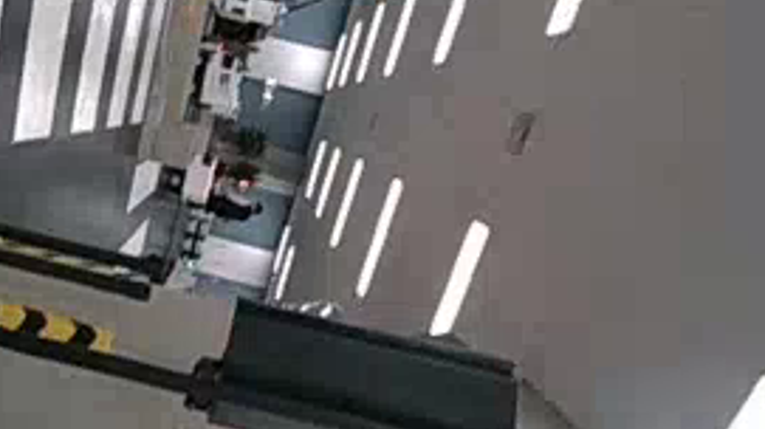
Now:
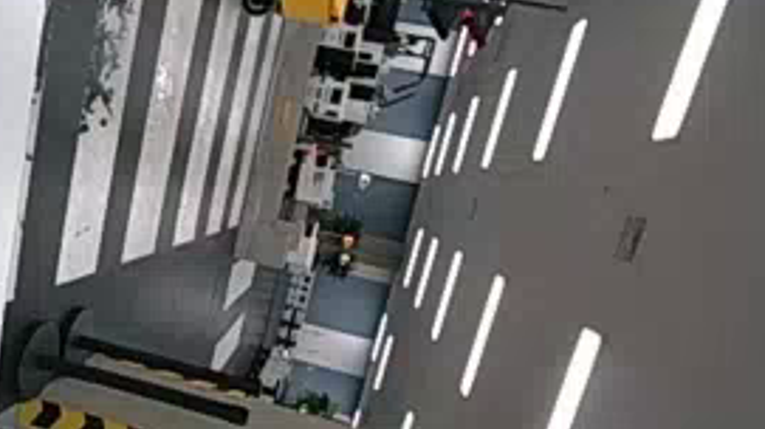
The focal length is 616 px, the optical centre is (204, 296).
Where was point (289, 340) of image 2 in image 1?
[193, 252]
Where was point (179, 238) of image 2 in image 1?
[77, 125]
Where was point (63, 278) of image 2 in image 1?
out of view
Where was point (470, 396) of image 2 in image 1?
[365, 297]
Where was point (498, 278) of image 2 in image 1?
[396, 181]
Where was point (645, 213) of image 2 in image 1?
[536, 109]
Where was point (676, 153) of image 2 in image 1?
[568, 48]
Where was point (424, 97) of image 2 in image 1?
[332, 7]
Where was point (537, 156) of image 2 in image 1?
[438, 61]
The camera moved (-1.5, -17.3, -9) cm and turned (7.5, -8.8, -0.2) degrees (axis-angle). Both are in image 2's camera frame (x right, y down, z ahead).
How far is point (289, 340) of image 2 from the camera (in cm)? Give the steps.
Match in image 1: (193, 252)
Lens distortion: small
Corrected for the turn = (193, 252) rotated by (-7.5, 8.8, 0.2) degrees = (288, 333)
Parallax in y = 333 - 340 = -7 px, too small to triangulate
Depth by eye ≈ 1349.0 cm
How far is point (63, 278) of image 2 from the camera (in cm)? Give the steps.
Match in image 1: out of view, so can't triangulate
Depth by eye ≈ 255.6 cm
